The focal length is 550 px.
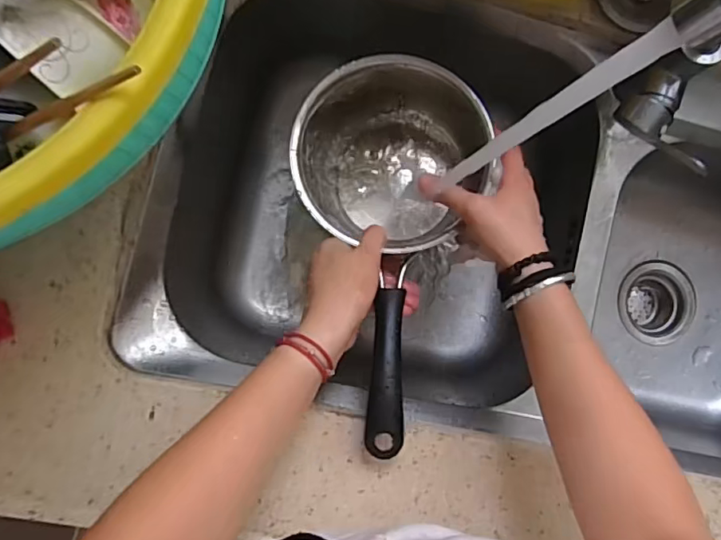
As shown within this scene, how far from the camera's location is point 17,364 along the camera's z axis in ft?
1.537

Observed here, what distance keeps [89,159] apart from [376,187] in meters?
0.313

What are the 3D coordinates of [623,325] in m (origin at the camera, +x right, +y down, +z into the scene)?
(0.344, 0.073, 0.669)

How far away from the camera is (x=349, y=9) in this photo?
629mm

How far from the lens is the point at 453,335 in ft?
2.225

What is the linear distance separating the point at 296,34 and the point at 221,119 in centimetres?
12.8

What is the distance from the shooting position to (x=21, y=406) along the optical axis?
46.8 cm

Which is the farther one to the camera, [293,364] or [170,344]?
[170,344]

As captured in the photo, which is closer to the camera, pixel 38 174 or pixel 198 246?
pixel 38 174

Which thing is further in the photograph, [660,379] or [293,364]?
[660,379]

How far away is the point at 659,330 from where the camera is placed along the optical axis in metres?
0.693

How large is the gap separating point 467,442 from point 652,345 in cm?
35.9

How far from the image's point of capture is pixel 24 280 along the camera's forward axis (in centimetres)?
46.7

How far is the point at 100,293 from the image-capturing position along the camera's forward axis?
18.52 inches

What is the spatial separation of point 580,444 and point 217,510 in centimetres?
23.5

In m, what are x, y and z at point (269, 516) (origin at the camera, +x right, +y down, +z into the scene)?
(-0.069, 0.200, 0.466)

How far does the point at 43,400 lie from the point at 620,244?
62.6 centimetres

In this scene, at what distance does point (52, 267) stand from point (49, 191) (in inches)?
8.04

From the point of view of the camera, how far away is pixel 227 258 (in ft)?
2.122

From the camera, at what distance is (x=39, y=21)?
0.997 feet

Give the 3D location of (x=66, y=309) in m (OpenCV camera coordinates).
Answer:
(-0.223, 0.031, 0.471)

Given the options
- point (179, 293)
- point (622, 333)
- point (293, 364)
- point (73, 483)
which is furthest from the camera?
point (622, 333)

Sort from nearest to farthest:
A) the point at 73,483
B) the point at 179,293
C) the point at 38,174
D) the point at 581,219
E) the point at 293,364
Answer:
1. the point at 38,174
2. the point at 293,364
3. the point at 73,483
4. the point at 581,219
5. the point at 179,293
